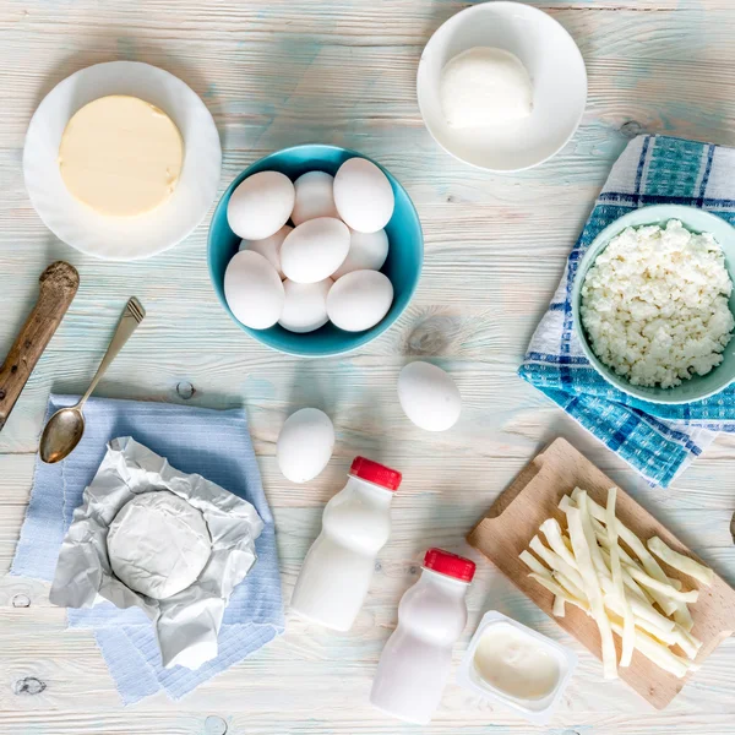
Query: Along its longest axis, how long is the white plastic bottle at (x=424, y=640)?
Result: 0.131m.
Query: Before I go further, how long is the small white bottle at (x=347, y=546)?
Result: 0.127m.
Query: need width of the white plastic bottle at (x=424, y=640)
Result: 0.044m.
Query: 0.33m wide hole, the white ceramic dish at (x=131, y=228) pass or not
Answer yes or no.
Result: Yes.
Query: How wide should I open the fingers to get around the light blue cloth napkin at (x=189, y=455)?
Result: 0.208m.
